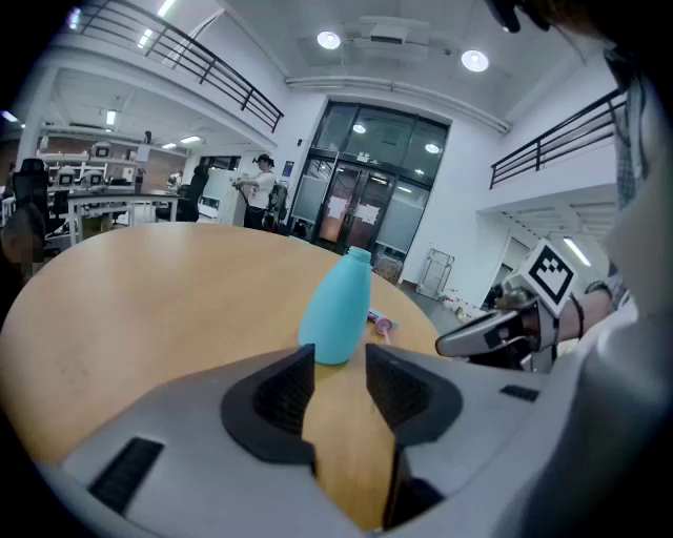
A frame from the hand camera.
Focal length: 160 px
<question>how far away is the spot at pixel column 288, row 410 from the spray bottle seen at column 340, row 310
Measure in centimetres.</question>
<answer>13.0</answer>
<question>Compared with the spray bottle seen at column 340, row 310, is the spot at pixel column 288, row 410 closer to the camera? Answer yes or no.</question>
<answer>yes</answer>
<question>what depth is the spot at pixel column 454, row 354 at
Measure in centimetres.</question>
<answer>14.2</answer>
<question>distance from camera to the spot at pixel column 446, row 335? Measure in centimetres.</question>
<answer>15.8</answer>
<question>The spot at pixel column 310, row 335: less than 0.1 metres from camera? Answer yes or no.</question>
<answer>no</answer>
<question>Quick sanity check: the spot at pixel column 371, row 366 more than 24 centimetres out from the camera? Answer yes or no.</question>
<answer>no</answer>
